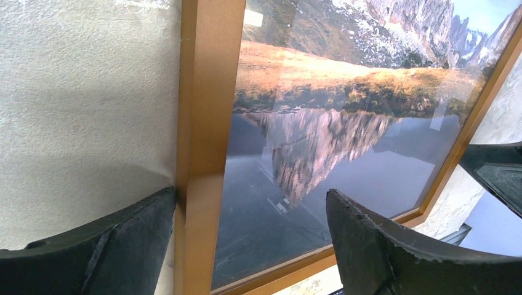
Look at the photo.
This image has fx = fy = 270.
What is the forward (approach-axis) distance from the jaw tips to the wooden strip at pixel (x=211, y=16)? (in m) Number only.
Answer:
0.030
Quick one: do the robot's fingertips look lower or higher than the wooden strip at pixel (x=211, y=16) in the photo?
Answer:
Lower.
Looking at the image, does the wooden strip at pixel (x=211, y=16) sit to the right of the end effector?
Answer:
No.
